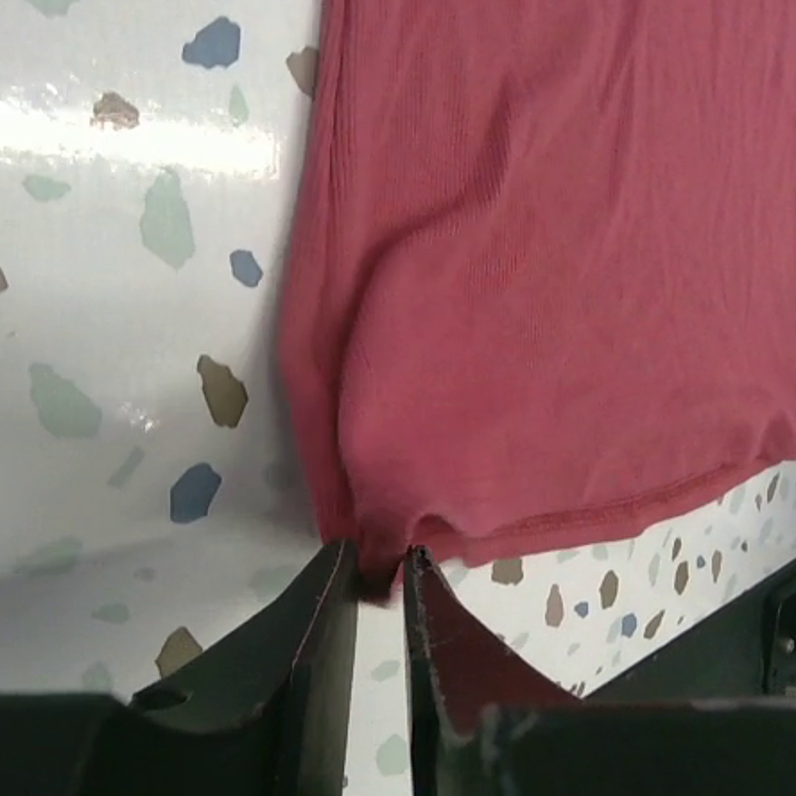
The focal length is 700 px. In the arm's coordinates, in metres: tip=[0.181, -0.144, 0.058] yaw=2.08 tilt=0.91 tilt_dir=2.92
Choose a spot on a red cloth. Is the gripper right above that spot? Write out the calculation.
Red cloth: pixel (558, 246)
Spot straight below the gripper: (260, 496)
Error right in the image ≈ 0.117 m
Error up in the image ≈ 0.069 m
Image right, in the arm's axes = (cos(yaw), sin(yaw)) = (cos(2.08), sin(2.08)) = (-0.487, 0.873)
Image up, in the arm's axes = (-sin(yaw), cos(yaw)) = (-0.873, -0.487)
Move = error right × image right + error up × image up = 0.117 × (-0.487, 0.873) + 0.069 × (-0.873, -0.487) = (-0.117, 0.069) m
Target = tip + move = (0.181, -0.144) + (-0.117, 0.069) = (0.064, -0.075) m
Length of the move = √((-0.117)² + 0.069²) = 0.136 m
Lined up (within 0.02 m)? 0.136 ≥ 0.02, so no
